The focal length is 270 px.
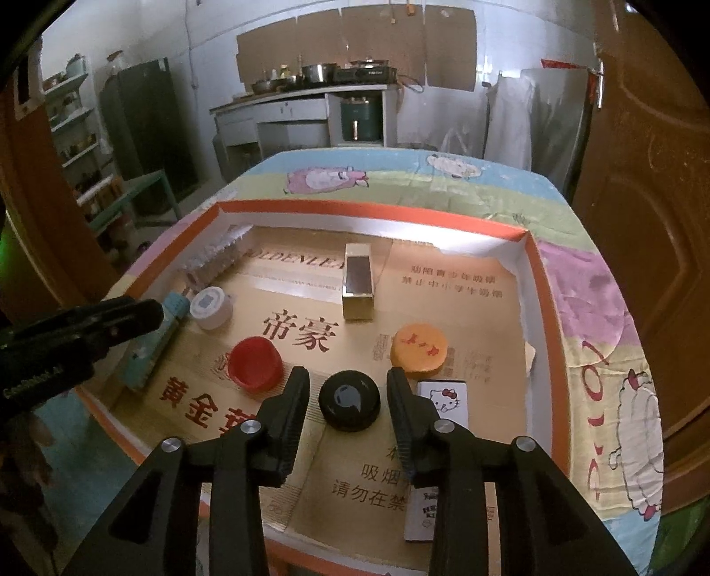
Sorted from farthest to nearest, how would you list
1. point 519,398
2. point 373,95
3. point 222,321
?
point 373,95 > point 222,321 > point 519,398

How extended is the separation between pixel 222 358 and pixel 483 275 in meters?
0.190

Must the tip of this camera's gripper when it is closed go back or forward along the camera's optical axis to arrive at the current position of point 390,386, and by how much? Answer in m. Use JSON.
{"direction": "back", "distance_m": 0.022}

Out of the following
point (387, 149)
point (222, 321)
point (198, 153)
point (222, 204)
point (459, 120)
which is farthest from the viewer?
point (198, 153)

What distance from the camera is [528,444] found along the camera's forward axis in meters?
0.063

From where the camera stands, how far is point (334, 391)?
0.124 metres

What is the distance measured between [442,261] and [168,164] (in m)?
2.757

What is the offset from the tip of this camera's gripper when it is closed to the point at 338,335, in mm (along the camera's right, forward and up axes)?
(-8, 31, 18)

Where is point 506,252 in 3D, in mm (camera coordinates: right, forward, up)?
(124, 190, 41)

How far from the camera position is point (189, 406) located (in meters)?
0.135

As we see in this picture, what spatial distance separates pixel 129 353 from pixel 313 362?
135 mm

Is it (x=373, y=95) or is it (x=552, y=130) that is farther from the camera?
(x=373, y=95)

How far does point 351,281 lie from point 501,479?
0.129 metres

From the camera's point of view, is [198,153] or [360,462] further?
[198,153]

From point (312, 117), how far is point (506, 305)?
5.288ft

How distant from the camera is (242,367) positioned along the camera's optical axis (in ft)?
0.453

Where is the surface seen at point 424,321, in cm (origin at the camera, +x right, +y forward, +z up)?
(4.5, 16.3, -1.1)

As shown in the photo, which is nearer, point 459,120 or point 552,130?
point 552,130

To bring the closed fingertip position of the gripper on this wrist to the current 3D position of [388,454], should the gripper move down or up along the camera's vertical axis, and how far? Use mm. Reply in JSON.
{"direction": "down", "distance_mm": 35}

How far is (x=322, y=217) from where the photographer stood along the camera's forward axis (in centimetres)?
23.2

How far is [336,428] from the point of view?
4.85 inches

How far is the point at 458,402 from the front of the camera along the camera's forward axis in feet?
0.377

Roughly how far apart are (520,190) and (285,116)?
1.531 m

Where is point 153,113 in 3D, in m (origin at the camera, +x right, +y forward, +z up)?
(-1.730, 1.488, 1.675)

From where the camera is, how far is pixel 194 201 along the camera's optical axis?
2.018 metres

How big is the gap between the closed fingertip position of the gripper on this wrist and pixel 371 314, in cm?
4.6

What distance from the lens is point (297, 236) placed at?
0.793 feet
